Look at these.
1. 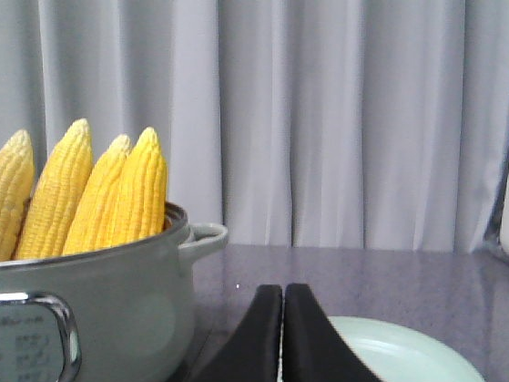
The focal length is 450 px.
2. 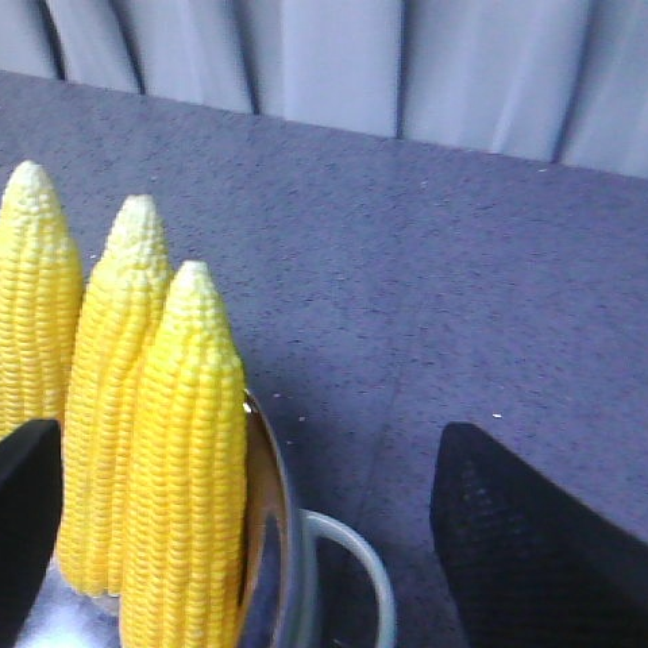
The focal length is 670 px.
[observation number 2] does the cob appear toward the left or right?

Left.

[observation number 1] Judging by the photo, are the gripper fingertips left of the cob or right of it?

Right.

